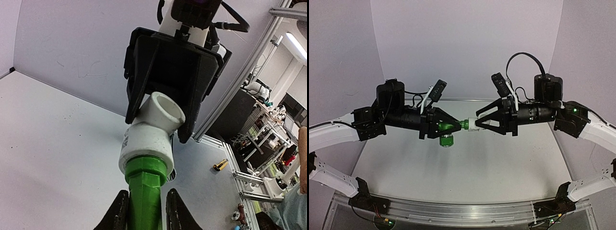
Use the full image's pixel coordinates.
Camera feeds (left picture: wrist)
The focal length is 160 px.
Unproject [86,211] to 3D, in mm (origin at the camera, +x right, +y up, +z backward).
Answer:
(-163, -258, -351)

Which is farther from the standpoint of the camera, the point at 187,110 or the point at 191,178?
the point at 191,178

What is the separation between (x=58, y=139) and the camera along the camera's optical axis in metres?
0.481

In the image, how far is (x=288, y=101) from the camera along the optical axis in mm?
4181

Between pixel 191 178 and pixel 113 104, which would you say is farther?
pixel 113 104

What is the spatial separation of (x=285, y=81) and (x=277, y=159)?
9.212ft

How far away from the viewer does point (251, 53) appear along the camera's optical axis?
57.5 centimetres

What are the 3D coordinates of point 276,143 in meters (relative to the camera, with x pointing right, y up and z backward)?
(2.080, -0.517, -2.092)

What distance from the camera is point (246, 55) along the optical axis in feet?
1.909

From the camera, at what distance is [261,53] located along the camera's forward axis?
53.9 cm

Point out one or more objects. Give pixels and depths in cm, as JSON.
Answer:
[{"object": "white fitting", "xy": [149, 141], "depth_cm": 10.5}, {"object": "green tap", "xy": [146, 192], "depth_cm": 8.2}]

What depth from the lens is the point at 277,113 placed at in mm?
2077

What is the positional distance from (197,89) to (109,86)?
1.998 ft

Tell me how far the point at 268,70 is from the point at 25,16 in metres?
5.662

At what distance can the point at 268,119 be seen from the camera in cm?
207.5

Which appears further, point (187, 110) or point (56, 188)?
point (56, 188)

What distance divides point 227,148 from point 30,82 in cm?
111.5

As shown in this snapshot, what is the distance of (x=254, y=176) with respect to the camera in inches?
28.52
